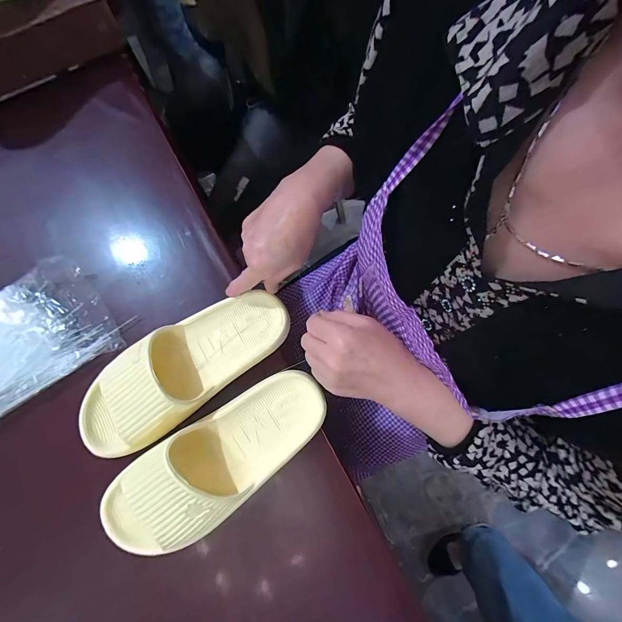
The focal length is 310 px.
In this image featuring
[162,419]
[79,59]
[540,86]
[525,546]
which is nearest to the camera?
[540,86]

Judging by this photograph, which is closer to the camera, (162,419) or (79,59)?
(162,419)

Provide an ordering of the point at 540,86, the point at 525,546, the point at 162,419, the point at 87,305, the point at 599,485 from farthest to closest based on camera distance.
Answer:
the point at 525,546
the point at 87,305
the point at 162,419
the point at 599,485
the point at 540,86

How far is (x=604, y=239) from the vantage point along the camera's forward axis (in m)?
0.149

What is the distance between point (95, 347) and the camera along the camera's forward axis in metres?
0.390

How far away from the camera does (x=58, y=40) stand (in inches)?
17.28

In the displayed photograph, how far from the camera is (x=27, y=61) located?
1.457 ft

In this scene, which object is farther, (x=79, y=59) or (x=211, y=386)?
(x=79, y=59)

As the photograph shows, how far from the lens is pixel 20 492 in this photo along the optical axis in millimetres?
422

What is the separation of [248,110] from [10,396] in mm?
726

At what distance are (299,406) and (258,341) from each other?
0.302 feet

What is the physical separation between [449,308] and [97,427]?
0.389 m

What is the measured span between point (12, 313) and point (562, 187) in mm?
543

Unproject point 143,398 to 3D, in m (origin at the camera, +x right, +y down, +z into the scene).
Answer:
(-0.175, 0.091, 0.325)

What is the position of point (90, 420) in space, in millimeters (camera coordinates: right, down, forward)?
(-249, 124, 353)

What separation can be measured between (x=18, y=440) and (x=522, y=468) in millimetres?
614

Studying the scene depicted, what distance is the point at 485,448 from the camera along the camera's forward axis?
28.3cm

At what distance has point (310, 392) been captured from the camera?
36.6cm

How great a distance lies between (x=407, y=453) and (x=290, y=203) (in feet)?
1.669

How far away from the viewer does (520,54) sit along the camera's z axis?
0.423 ft

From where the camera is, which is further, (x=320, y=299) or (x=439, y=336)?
(x=320, y=299)

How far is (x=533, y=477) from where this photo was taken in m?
0.289

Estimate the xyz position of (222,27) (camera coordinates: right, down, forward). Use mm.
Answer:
(-167, -534, 588)
